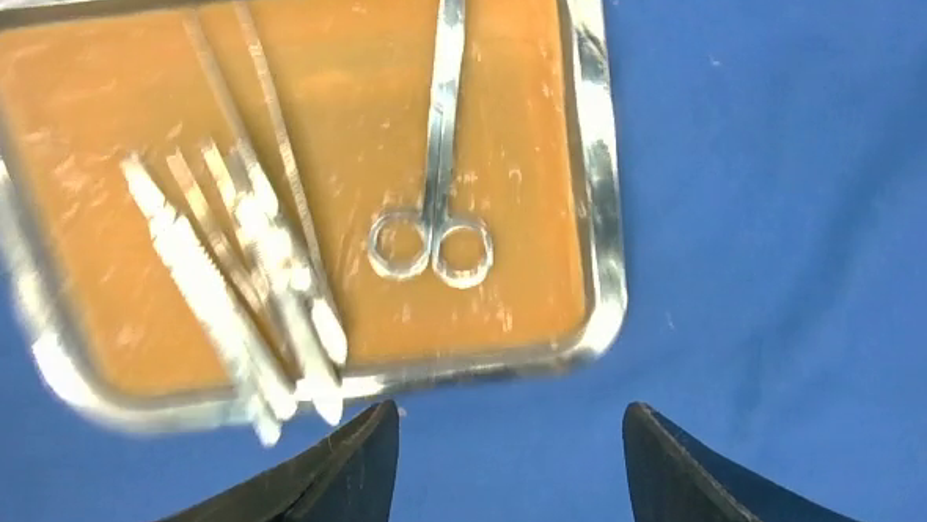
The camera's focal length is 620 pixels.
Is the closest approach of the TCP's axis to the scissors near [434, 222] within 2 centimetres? No
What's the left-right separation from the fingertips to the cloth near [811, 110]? Best guess: 12.6 centimetres to the right.
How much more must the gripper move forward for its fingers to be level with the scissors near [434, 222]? Estimated 12.7 centimetres.
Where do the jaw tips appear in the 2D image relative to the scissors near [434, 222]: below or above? In the 2D image, the jaw tips are below the scissors near [434, 222].
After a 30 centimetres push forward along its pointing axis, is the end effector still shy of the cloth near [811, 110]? No
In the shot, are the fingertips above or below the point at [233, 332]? The fingertips appear below the point at [233, 332] in the shot.
